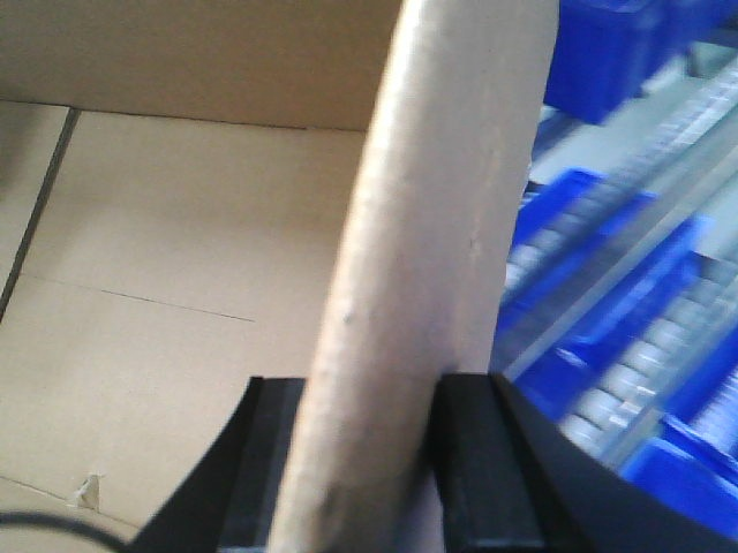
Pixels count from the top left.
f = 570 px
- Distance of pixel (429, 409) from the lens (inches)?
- Around 4.0 inches
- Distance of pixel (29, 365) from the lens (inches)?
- Around 15.1 inches
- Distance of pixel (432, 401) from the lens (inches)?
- Around 4.0 inches
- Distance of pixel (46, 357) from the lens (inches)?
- Around 14.9 inches
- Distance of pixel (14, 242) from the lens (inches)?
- Around 16.5 inches
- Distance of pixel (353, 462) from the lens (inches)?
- Around 3.1 inches
